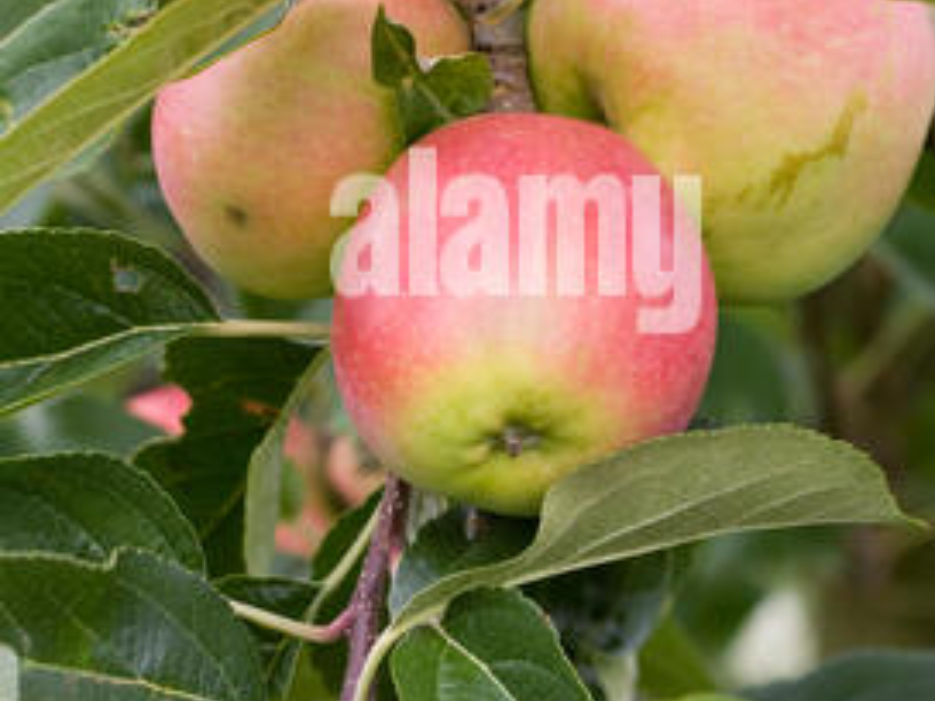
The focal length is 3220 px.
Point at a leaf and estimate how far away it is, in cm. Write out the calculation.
Location: (682, 503)
Endpoints: (400, 613), (867, 458)
Apparent span = √((867 − 400)² + (613 − 458)²) = 492 px
Physical span ≈ 8.4 cm
Depth = focal length × physical span ÷ apparent span = 3220 × 8.4 ÷ 492 = 55.0 cm
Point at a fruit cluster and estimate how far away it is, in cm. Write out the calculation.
Location: (603, 132)
Endpoints: (218, 269), (933, 97)
Apparent span = √((933 − 218)² + (269 − 97)²) = 735 px
Physical span ≈ 13.0 cm
Depth = focal length × physical span ÷ apparent span = 3220 × 13.0 ÷ 735 = 57.0 cm
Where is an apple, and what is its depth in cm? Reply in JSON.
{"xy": [747, 94], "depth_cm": 56.7}
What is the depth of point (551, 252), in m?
0.535
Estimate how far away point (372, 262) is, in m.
0.550
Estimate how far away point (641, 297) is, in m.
0.539
